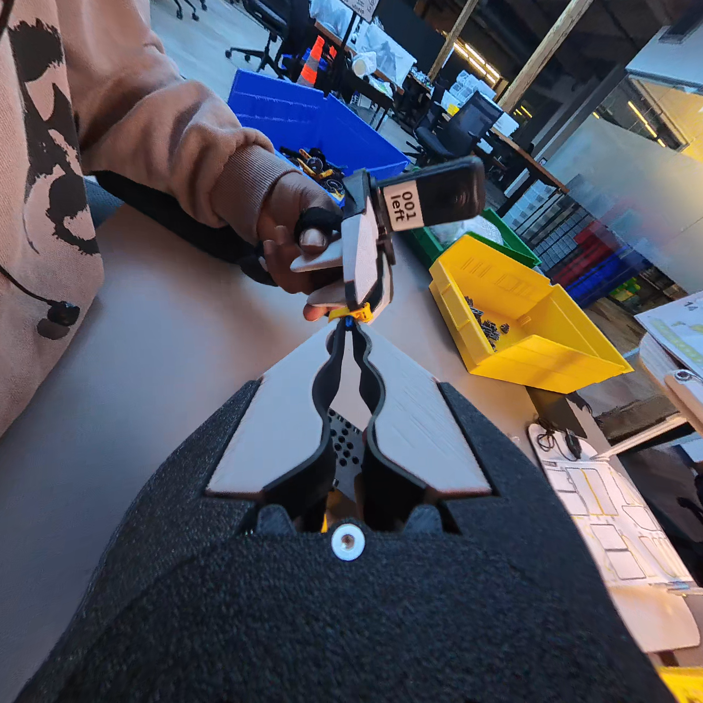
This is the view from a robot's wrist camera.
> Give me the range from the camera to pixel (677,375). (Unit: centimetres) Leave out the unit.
29.7
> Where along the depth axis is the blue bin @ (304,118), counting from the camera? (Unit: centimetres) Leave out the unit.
56.1
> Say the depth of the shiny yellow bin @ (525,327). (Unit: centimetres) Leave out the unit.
62.9
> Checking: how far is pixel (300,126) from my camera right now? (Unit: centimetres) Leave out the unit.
56.3
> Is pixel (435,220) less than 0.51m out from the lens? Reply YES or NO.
YES.
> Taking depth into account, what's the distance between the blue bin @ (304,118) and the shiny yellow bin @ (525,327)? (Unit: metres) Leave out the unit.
0.608
